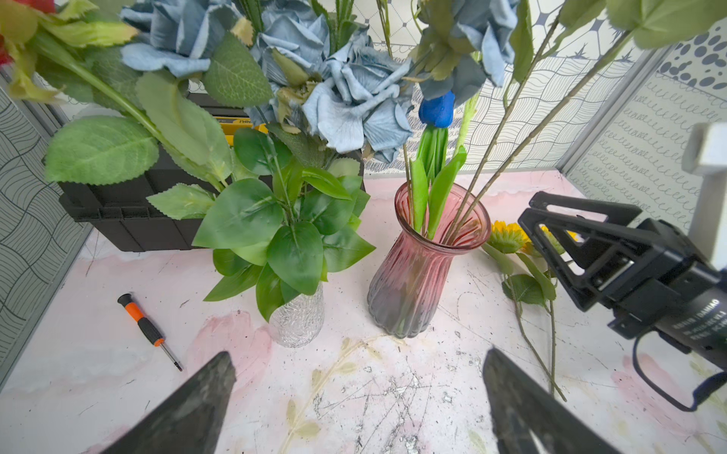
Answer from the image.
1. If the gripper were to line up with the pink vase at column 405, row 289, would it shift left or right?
For the pink vase at column 405, row 289, it's right.
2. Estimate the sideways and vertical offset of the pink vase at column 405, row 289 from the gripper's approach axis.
The sideways and vertical offset from the gripper's axis to the pink vase at column 405, row 289 is 0.057 m to the right and 0.124 m down.
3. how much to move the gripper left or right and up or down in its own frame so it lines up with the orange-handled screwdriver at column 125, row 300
Move the gripper 0.336 m to the left and 0.173 m down.
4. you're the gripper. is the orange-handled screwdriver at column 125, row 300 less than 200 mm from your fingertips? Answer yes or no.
no
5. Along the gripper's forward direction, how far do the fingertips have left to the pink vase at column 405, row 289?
Approximately 0.182 m.
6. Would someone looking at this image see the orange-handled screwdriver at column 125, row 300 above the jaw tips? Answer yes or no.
Yes.
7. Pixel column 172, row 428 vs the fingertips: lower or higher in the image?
In the image, pixel column 172, row 428 appears lower than the fingertips.
